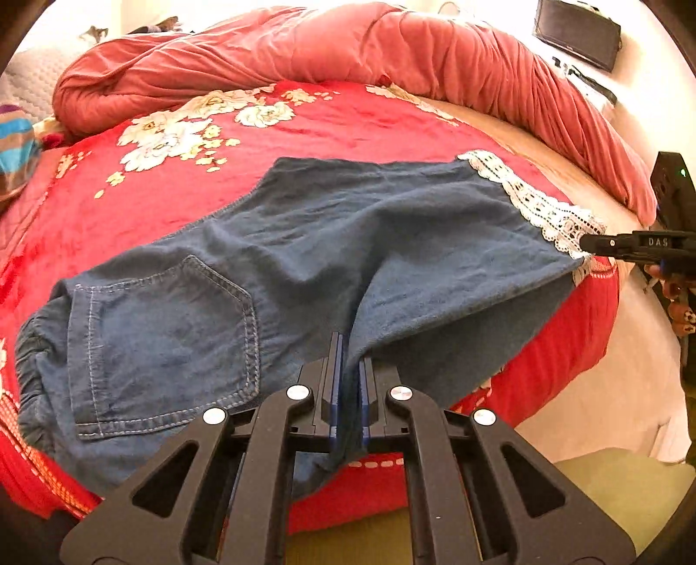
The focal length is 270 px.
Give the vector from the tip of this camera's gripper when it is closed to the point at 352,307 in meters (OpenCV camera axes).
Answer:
(0.003, -0.018, 0.020)

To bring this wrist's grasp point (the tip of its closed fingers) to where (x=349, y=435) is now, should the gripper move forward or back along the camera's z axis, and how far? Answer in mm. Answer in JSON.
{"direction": "back", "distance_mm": 26}

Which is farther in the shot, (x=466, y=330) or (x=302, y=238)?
(x=302, y=238)

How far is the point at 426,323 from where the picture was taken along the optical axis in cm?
13.0

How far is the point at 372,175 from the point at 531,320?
0.642 ft

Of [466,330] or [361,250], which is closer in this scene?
[466,330]

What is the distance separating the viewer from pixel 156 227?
19.8 cm

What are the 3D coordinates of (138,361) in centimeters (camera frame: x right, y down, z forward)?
(-11.2, 4.5, 10.6)

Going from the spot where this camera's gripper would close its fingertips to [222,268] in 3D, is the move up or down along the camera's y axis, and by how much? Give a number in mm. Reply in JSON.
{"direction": "up", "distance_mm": 41}

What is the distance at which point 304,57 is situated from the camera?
18.22 inches

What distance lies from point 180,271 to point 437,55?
77.2 cm

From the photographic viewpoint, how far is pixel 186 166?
0.265m

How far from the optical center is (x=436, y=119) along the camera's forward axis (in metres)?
0.413

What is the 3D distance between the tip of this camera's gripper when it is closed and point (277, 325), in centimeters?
4.0

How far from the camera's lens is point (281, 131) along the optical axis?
341mm

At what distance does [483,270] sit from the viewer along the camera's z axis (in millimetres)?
178

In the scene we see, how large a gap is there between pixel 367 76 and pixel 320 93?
0.548 ft

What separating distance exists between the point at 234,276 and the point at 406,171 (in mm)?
208

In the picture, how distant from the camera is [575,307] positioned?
0.189m

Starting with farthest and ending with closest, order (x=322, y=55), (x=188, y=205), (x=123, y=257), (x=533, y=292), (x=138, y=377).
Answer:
1. (x=322, y=55)
2. (x=188, y=205)
3. (x=533, y=292)
4. (x=123, y=257)
5. (x=138, y=377)

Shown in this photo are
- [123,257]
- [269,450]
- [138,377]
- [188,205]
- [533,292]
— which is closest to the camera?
[269,450]

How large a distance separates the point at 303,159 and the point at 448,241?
152mm

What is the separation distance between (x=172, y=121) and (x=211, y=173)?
0.900 ft

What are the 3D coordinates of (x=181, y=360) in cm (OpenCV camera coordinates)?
(-8.8, 4.3, 11.7)

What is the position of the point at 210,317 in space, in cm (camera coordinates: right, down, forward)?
(-7.8, 2.3, 13.7)

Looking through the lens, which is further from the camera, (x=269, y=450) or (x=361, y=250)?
(x=361, y=250)

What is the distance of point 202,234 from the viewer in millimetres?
174
